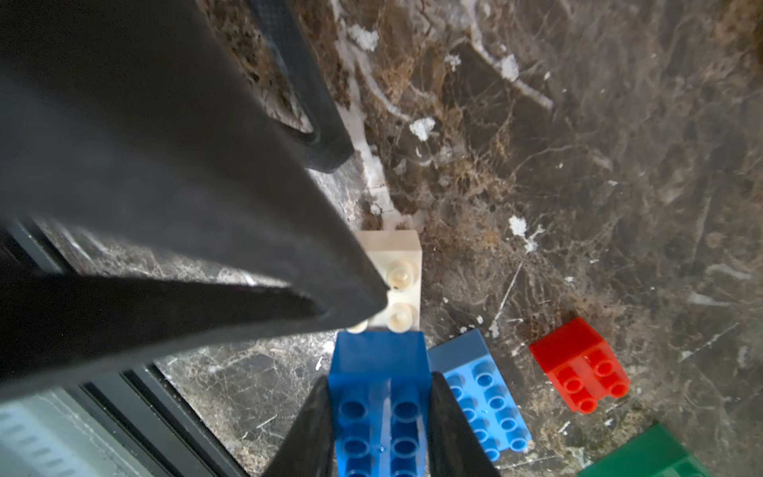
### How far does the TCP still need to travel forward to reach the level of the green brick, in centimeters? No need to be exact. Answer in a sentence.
The forward distance from the fingertips along the approach axis to the green brick is 3 cm.

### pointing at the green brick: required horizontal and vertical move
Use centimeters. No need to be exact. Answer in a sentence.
For the TCP to aim directly at the green brick, the required in-plane correction is 17 cm right and 10 cm down.

